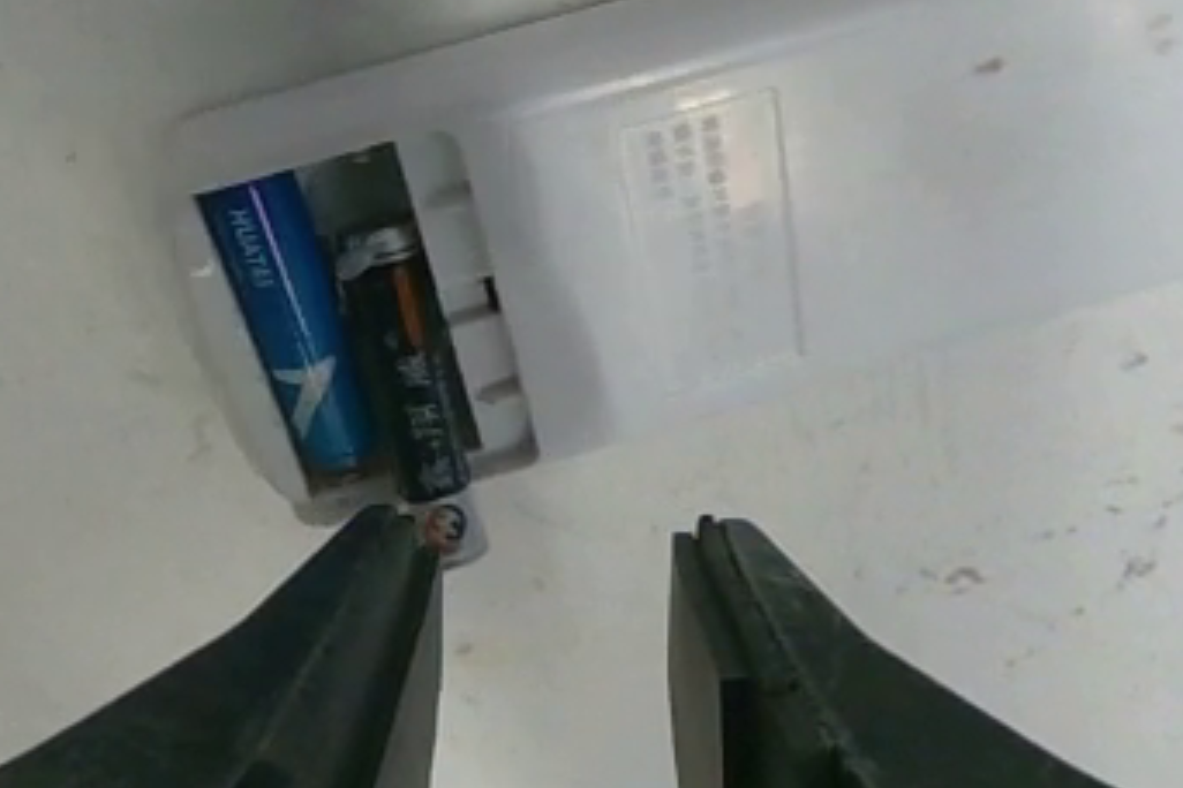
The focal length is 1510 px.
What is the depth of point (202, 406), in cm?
18.9
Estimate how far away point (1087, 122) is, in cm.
17.3
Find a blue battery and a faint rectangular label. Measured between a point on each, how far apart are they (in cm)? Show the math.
Blue battery: at (261, 222), depth ≈ 16.0 cm
Faint rectangular label: at (697, 157), depth ≈ 16.4 cm
Difference in the image plane ≈ 4.7 cm
Depth difference = 16.4 - 16.0 = 0.4 cm
Total distance = sqrt(difference in the image plane^2 + depth difference^2) = sqrt(4.7^2 + 0.4^2) = 4.7 cm
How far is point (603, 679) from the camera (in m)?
0.239
